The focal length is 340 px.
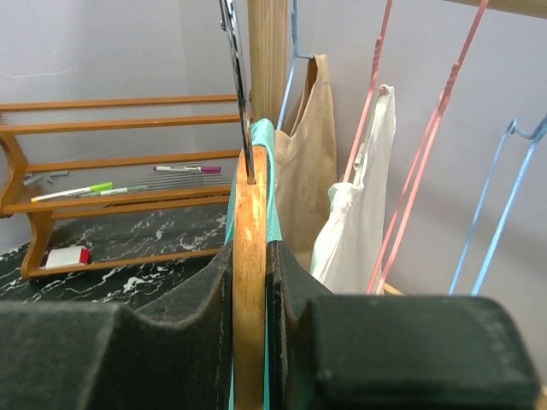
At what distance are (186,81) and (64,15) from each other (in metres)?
0.303

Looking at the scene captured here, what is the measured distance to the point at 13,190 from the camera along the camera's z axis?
2.058 ft

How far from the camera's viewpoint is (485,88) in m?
0.440

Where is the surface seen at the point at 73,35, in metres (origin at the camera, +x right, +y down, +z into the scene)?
(-0.392, -0.339, 0.652)

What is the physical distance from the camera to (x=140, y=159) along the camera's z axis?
728mm

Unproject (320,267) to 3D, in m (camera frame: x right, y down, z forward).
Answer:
(0.034, 0.044, 0.247)

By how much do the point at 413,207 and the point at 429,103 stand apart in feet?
0.589

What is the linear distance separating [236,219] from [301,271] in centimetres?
2.7

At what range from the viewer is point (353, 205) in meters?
0.294

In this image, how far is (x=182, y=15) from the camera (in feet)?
2.540

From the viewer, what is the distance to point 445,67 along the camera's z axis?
1.514 feet

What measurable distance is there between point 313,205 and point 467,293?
0.312 metres

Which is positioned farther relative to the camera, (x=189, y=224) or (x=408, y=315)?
(x=189, y=224)

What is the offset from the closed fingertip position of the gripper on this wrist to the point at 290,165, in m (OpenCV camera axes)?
(0.029, -0.072, 0.282)

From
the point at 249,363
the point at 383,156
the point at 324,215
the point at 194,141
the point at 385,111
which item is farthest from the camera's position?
the point at 194,141

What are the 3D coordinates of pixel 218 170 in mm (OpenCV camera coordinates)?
(-118, -80, 716)

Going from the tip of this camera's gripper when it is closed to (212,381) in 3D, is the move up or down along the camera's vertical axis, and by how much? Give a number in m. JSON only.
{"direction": "down", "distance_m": 0.019}

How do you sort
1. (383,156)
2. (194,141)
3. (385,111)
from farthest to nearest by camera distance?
1. (194,141)
2. (383,156)
3. (385,111)

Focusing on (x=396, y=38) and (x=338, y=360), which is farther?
(x=396, y=38)

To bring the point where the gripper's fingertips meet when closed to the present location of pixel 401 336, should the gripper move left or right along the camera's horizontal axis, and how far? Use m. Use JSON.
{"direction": "right", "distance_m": 0.020}

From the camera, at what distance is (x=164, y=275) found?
0.699m

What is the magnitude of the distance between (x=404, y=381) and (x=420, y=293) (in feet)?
2.304

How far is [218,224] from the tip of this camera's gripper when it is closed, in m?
0.682

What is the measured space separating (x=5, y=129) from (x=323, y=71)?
0.525 meters

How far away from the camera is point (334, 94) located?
1.968 feet

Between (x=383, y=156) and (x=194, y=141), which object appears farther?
(x=194, y=141)

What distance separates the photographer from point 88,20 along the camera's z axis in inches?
25.82
